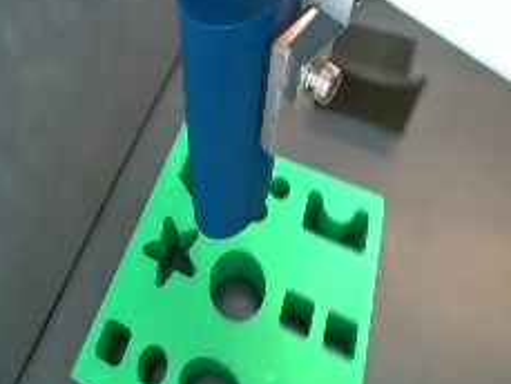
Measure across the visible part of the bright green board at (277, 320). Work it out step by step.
Physical size ≈ 22.5 cm
Edges: (124, 261), (364, 354)
Size in pixels = √((364 − 124)² + (354 − 261)²) = 257 px
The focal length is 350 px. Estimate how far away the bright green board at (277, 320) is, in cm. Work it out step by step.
Depth = focal length × physical size ÷ size in pixels = 350 × 22.5 ÷ 257 = 30.6 cm
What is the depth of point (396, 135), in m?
0.456
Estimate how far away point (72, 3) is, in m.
0.424
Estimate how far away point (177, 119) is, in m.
0.483
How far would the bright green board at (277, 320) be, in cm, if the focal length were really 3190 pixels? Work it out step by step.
Depth = focal length × physical size ÷ size in pixels = 3190 × 22.5 ÷ 257 = 279.3 cm
